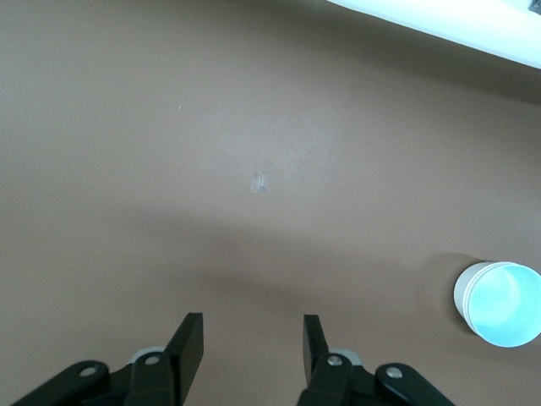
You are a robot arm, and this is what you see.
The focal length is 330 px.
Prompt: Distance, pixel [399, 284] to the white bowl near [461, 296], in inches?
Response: 3.5

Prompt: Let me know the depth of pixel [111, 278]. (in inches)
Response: 19.4

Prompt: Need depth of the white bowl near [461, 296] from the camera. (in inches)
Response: 19.2

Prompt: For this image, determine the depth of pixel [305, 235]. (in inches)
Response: 19.7

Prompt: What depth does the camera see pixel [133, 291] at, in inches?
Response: 19.5

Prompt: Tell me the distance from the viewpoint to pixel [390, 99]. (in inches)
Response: 19.3

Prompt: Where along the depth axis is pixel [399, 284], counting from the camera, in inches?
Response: 20.1

